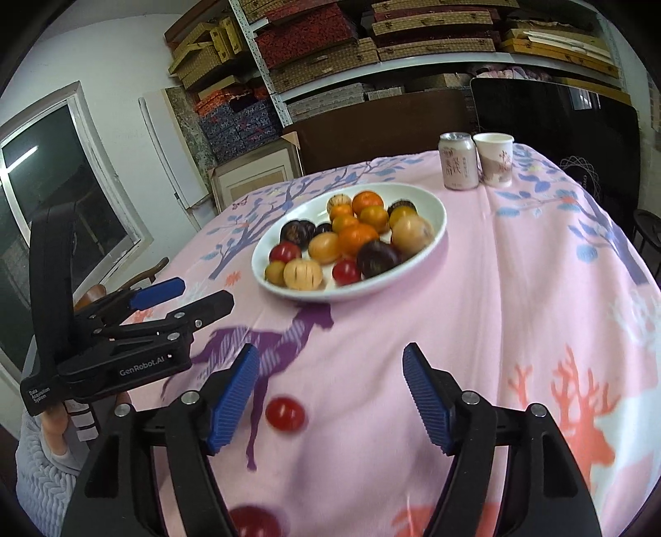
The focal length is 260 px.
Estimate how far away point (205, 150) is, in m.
1.36
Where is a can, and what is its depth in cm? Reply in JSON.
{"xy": [457, 153], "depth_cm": 32.3}
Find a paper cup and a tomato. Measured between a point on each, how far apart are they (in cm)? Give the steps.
Paper cup: at (494, 146), depth ≈ 29.0 cm
Tomato: at (345, 273), depth ≈ 25.3 cm
Difference in the image plane ≈ 30.8 cm
Depth difference = 29.0 - 25.3 = 3.7 cm
Total distance = sqrt(difference in the image plane^2 + depth difference^2) = sqrt(30.8^2 + 3.7^2) = 31.0 cm
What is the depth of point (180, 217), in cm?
129.1
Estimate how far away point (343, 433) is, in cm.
16.1
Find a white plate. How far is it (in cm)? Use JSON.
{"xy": [430, 207], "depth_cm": 30.1}
